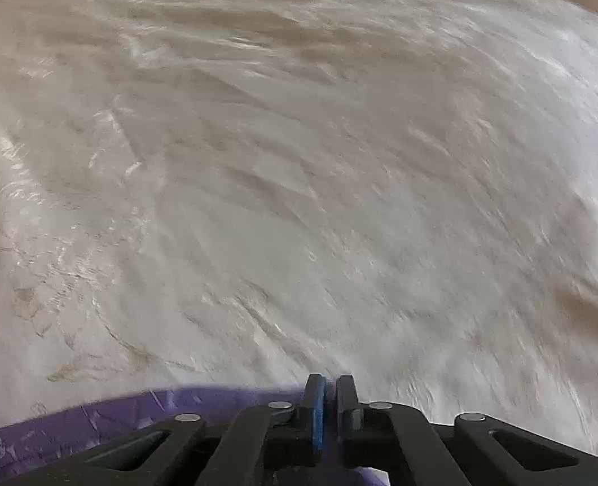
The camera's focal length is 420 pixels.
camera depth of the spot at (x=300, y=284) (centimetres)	22.7
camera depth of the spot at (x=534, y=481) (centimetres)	5.7
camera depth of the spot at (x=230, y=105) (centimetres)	31.4
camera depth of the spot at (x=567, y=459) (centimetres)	6.5
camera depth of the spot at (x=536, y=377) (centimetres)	19.4
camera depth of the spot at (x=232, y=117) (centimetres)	30.5
